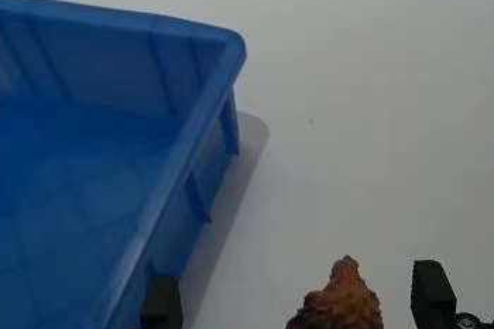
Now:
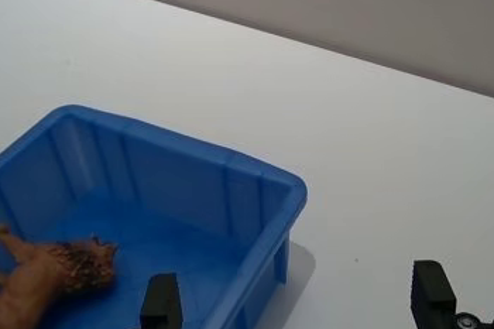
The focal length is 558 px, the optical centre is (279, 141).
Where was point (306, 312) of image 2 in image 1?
[264, 180]
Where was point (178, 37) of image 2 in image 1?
out of view
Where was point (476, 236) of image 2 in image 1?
[433, 79]
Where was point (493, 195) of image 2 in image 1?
[447, 37]
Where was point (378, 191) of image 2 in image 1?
[326, 49]
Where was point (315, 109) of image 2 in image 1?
out of view
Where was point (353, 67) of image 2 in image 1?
out of view
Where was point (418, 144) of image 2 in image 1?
out of view
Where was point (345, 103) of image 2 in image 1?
out of view
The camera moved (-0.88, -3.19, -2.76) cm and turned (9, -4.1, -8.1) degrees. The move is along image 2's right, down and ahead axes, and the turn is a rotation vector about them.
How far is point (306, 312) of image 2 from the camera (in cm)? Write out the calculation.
Same point in image 1: (264, 180)
Lens distortion: small
With the camera's turn undone = (264, 180) rotated by (-9, 4.1, 8.1) degrees = (292, 270)
Shift in y = 270 − 312 = -42 px
Pixels from centre = 270 − 141 = 129 px
Depth = (focal length × move down − pixels from centre × move ahead) ÷ shift = (558 × (-3.19) − 129 × (-2.76)) ÷ (-42) = (-1780.02 − (-356.04)) ÷ (-42) = -1423.98 ÷ (-42) = 33.9 cm
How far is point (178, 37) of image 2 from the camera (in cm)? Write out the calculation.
Same point in image 1: out of view, so can't triangulate
Depth by eye ≈ 55.7 cm
